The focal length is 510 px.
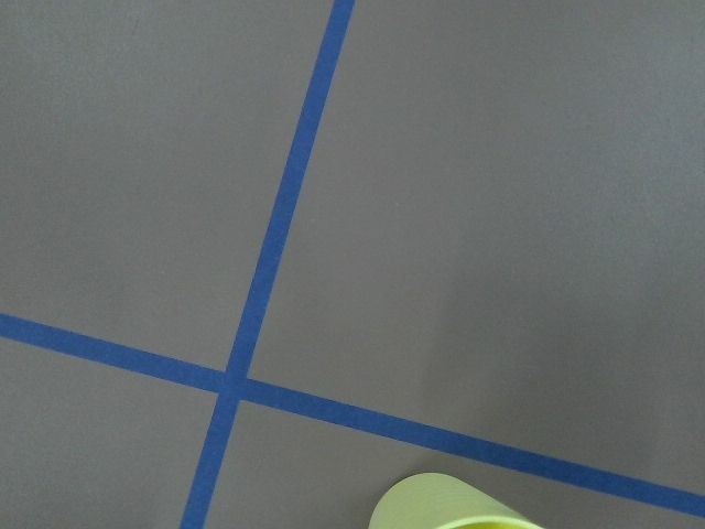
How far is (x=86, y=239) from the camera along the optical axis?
236 mm

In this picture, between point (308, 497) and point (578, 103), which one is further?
point (578, 103)

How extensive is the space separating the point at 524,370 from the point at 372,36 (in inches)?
7.07

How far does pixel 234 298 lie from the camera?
238 mm

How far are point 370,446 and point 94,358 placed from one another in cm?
13.2

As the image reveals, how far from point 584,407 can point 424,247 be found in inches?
4.25

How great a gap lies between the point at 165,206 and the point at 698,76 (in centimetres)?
27.9

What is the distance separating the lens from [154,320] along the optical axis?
0.769ft

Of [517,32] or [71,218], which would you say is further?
[517,32]

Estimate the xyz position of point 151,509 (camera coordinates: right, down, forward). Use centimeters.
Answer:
(-8.9, 10.7, 22.6)

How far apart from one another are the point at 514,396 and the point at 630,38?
0.194 metres

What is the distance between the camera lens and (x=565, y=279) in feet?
0.821

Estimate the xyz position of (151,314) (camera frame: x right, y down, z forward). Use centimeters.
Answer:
(-9.2, 2.2, 23.5)

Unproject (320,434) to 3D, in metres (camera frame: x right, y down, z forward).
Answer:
(-0.015, 0.077, 0.235)

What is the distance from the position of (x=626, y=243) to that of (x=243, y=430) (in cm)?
20.5

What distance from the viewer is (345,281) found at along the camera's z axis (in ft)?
0.795

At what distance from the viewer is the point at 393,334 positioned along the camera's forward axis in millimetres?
242

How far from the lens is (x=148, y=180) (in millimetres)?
240

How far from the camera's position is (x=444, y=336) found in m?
0.243

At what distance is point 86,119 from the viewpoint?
0.791 feet
